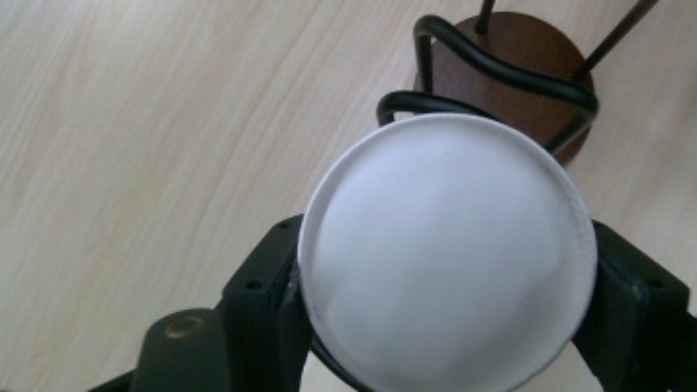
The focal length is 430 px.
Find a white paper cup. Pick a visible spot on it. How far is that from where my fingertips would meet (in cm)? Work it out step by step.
Where the fingertips would meet: pixel (432, 244), depth: about 11.4 cm
White paper cup: pixel (449, 249), depth: about 8.2 cm
Ahead = object depth - fingertip depth = 8.2 - 11.4 = -3.2 cm
Right of the fingertips: about 0.1 cm
Down from the fingertips: about -0.1 cm
Total distance = sqrt(ahead^2 + right^2 + down^2) = sqrt((-3.2)^2 + 0.1^2 + (-0.1)^2) = 3.2 cm
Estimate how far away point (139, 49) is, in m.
0.28
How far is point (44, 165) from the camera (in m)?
0.27
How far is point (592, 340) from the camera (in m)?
0.09
